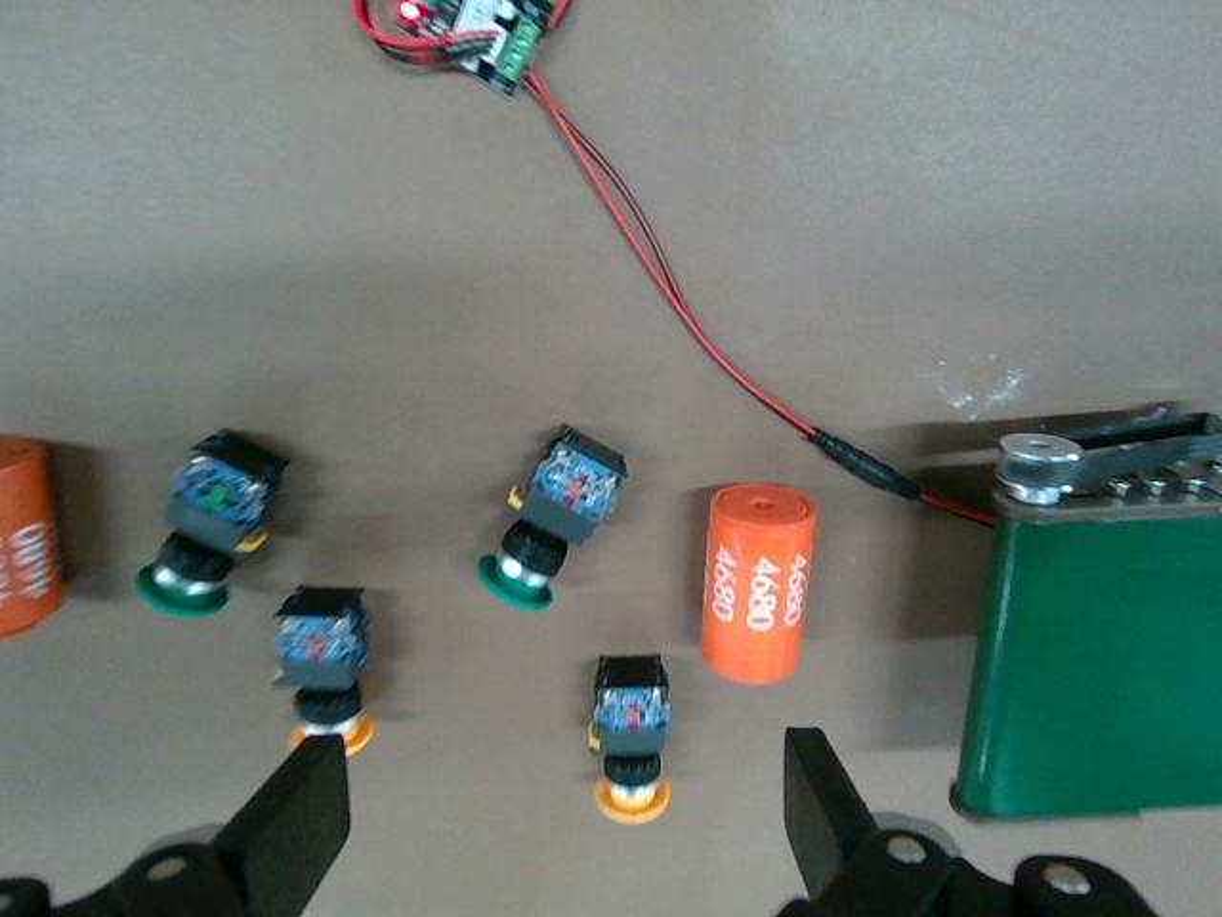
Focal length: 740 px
Operator: how long the orange cylinder located at 760,524 is in cm? Just the number.
Robot: 9.1
Operator: I'm curious how wide the orange cylinder located at 760,524 is. Answer in cm. Just the number.
Robot: 4.4
